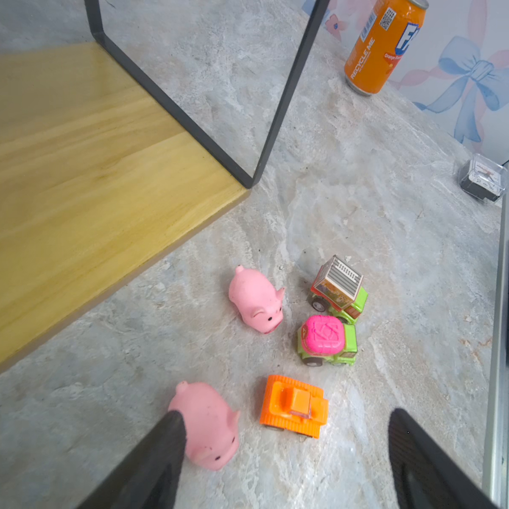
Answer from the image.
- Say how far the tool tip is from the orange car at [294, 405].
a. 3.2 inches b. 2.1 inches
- a.
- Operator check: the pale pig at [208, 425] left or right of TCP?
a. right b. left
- b.
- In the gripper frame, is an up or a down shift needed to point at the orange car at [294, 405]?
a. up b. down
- b.
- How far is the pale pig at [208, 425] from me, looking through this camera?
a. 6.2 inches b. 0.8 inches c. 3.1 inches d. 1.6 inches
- a.
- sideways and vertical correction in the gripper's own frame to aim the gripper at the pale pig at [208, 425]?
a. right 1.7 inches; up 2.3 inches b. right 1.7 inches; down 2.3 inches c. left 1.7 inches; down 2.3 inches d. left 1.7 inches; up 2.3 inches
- c.
